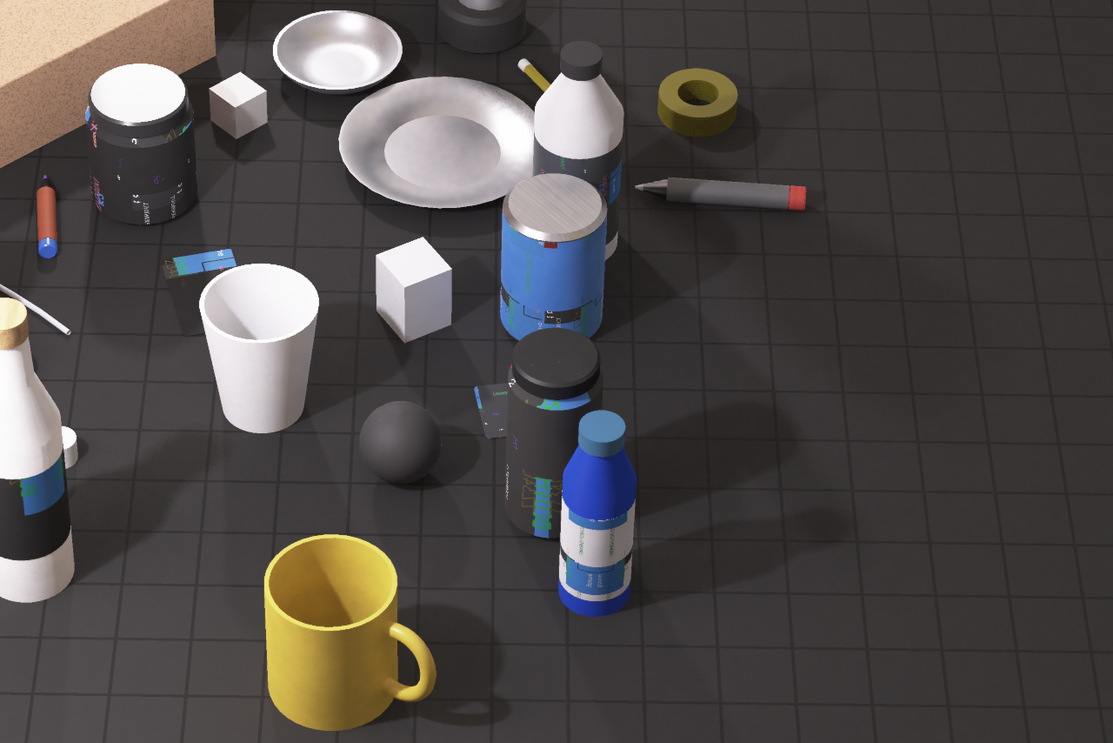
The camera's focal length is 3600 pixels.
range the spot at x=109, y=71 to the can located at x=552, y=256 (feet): 1.2
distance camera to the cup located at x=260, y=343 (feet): 8.0
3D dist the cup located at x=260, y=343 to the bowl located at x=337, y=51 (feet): 1.5
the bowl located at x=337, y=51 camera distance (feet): 9.3
